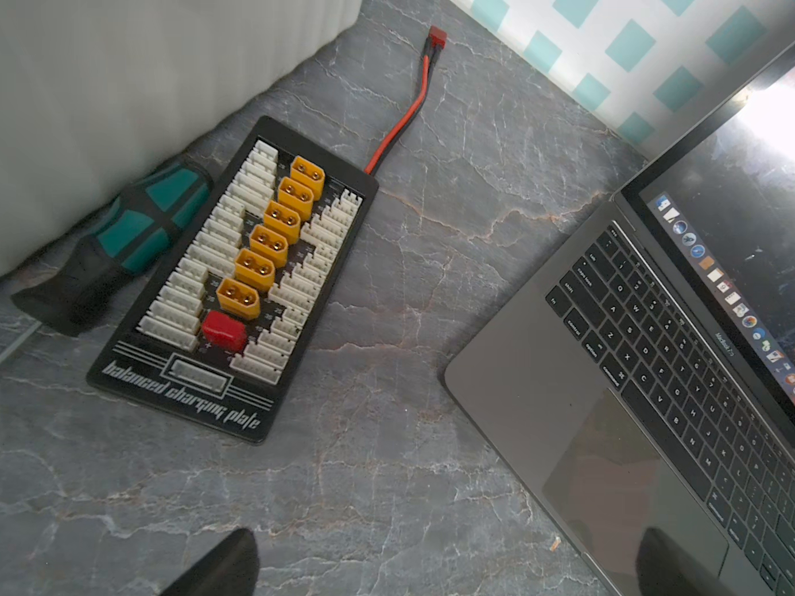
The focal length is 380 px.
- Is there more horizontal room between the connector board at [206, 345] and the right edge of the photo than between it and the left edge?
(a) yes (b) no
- a
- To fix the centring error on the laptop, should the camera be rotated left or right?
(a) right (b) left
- a
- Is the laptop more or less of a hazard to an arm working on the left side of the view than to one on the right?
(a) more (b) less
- b
